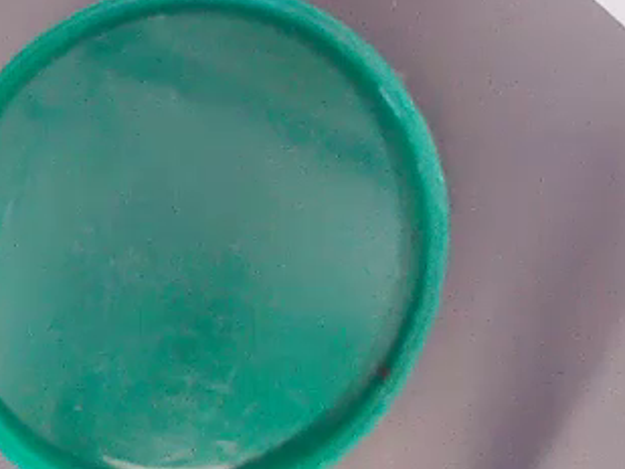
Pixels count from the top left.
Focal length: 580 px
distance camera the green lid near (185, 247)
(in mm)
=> Around 82 millimetres
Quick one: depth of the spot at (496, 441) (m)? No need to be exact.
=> Around 0.08 metres
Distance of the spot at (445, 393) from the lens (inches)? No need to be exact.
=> Around 3 inches
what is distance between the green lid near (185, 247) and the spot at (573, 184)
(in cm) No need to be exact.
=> Around 7 centimetres
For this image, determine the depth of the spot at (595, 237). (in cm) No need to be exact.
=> Around 9 centimetres
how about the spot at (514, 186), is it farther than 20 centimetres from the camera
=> No
